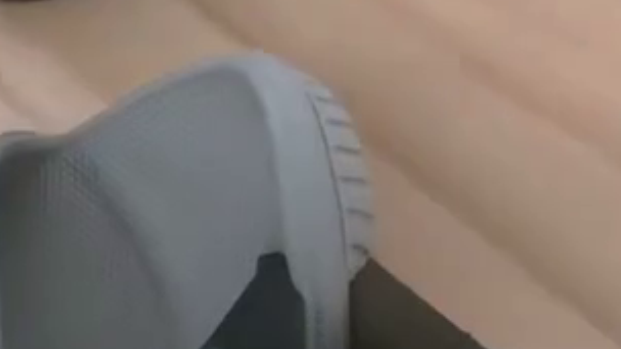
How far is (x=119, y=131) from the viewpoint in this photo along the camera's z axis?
0.14 metres

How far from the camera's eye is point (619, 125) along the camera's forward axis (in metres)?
0.14

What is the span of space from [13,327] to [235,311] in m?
0.06

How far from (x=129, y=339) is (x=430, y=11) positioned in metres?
0.10

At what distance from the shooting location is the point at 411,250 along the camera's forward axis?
0.16 m

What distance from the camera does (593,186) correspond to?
0.478 ft

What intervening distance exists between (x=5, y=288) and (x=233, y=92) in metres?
0.06

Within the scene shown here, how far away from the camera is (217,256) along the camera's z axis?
130 mm

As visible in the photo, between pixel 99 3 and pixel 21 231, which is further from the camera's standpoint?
pixel 99 3

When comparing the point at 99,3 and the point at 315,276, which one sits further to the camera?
the point at 99,3

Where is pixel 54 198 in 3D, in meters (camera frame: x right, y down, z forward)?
(-0.052, 0.005, 0.130)

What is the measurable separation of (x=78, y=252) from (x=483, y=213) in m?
0.09

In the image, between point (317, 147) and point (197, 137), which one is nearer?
point (317, 147)

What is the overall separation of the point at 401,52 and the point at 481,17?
1.9 cm

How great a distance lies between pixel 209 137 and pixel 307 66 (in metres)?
0.04

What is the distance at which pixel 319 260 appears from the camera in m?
0.10

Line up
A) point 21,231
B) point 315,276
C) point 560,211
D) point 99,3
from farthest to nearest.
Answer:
point 99,3 → point 560,211 → point 21,231 → point 315,276

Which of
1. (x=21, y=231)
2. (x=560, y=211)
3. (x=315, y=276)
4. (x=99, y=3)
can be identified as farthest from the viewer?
(x=99, y=3)

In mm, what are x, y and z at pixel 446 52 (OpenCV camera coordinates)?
(31, -28, 155)

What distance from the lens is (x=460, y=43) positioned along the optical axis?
0.15m

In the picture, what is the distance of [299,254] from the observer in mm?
96

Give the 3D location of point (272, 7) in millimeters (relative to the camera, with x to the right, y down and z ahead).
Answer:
(-10, -43, 169)

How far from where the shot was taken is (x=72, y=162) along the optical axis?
135mm
